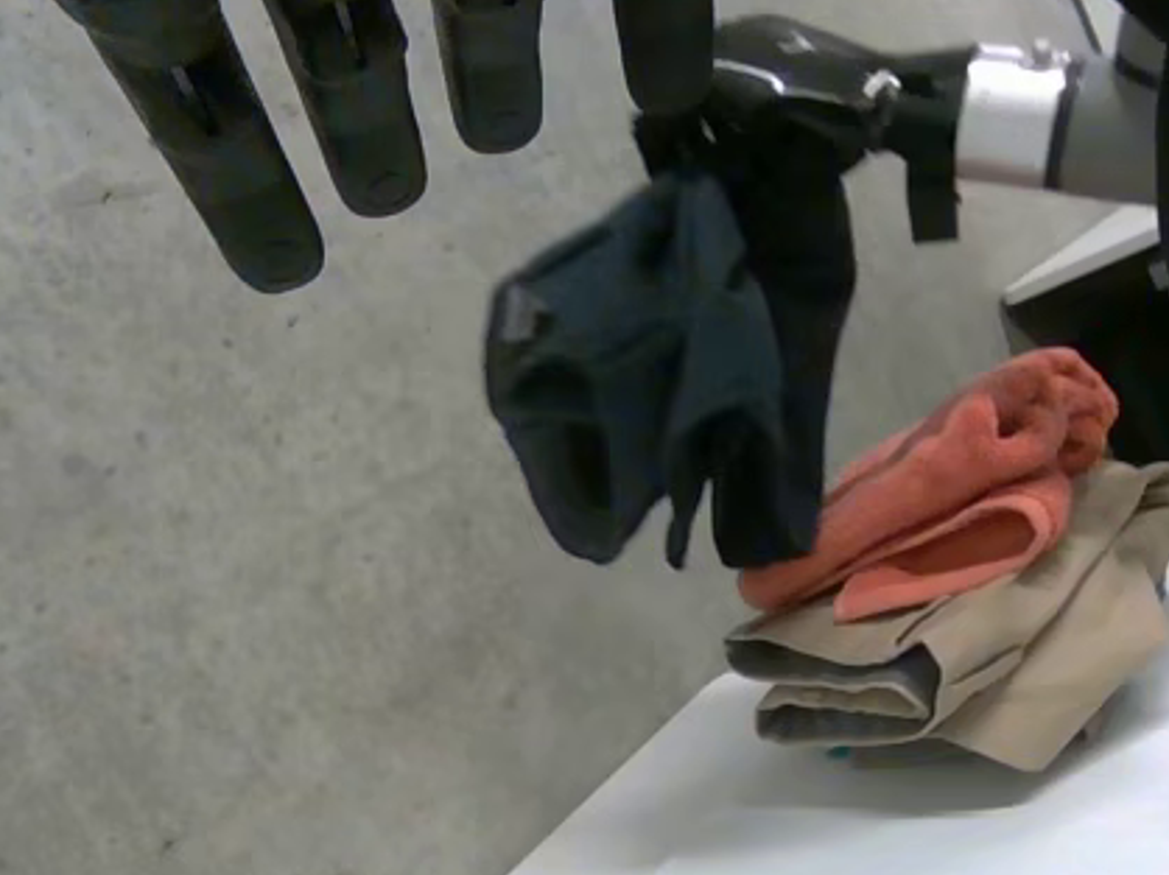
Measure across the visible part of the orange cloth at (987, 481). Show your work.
Physical span ≈ 21.4 cm
Endpoints: (819, 594), (1114, 397)
Apparent span = √((1114 - 819)² + (594 - 397)²) = 355 px
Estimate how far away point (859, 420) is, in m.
1.386
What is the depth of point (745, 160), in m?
0.549
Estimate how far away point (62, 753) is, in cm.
64.0
